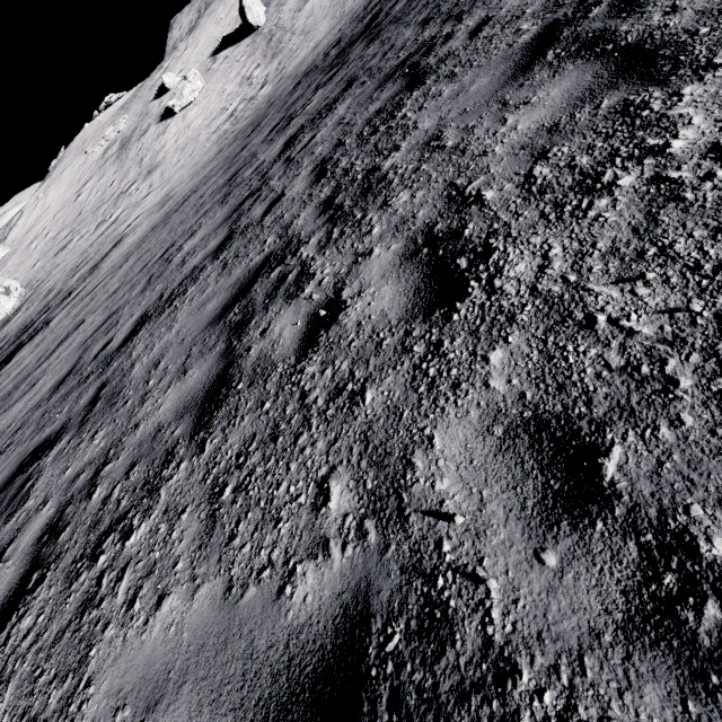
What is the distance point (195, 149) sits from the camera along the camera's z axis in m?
25.2

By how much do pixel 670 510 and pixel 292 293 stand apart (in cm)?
311

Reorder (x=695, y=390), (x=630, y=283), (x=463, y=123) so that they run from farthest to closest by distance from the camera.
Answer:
(x=463, y=123)
(x=630, y=283)
(x=695, y=390)

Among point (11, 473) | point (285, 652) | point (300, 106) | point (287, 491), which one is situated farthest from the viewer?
point (300, 106)

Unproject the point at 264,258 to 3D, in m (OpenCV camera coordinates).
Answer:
(-1.24, -1.31, 4.62)

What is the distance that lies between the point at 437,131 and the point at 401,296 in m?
2.58

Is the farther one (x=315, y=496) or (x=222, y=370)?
(x=222, y=370)

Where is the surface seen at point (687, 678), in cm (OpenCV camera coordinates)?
(81, 78, 89)

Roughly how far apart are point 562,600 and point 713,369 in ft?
3.07

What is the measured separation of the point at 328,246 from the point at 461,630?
3.33 m

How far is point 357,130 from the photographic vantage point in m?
5.91

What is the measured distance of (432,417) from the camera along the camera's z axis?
1758mm

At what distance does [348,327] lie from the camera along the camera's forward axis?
8.64 feet

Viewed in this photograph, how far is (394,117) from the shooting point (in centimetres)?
518

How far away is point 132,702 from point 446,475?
1.85 metres

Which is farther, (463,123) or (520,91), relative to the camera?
(463,123)

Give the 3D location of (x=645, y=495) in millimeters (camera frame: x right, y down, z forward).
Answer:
(902, 427, 1143)

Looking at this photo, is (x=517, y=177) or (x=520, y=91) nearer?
(x=517, y=177)

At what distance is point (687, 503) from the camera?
108 cm

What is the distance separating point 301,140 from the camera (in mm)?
8078

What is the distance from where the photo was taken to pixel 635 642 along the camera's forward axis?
97 cm

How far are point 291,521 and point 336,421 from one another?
0.58 m

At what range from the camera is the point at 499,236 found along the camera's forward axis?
2.30 m
